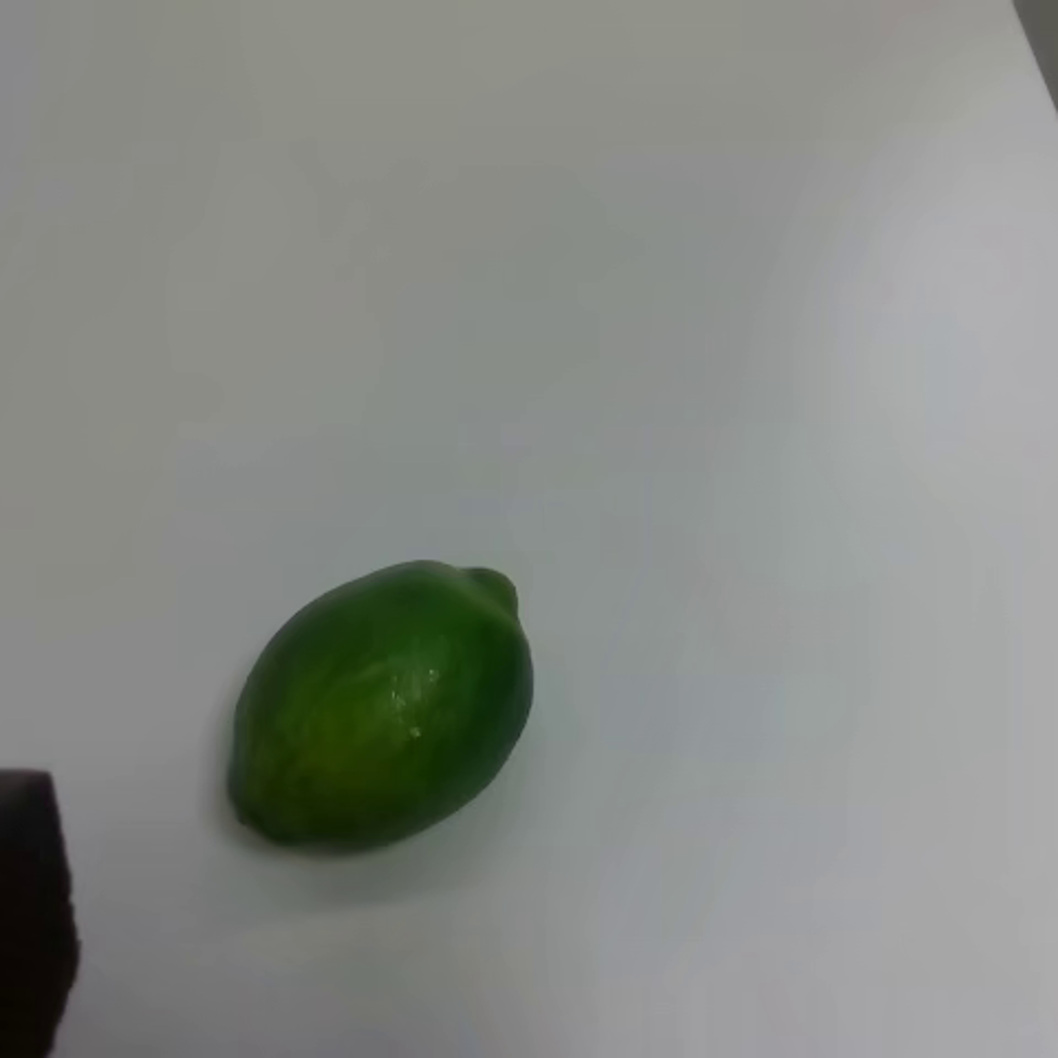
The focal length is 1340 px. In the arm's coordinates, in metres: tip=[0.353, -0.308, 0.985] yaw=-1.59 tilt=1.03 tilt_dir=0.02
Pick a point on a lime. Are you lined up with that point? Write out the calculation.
Lime: pixel (382, 702)
Where the gripper would land if lowered straight down: below the image
Offset right in the image ≈ -0.061 m
Offset up in the image ≈ 0.118 m
Image right, in the arm's axes = (cos(yaw), sin(yaw)) = (cos(-1.59), sin(-1.59)) = (-0.019, -1.000)
Image up, in the arm's axes = (-sin(yaw), cos(yaw)) = (1.000, -0.019)
Move = offset right * image right + offset up * image up = -0.061 * (-0.019, -1.000) + 0.118 * (1.000, -0.019) = (0.119, 0.059) m
Target = tip + move = (0.353, -0.308) + (0.119, 0.059) = (0.472, -0.249) m
Length of the move = sqrt(0.119^2 + 0.059^2) = 0.133 m
Lined up (within 0.02 m)? 0.133 >= 0.02, so no
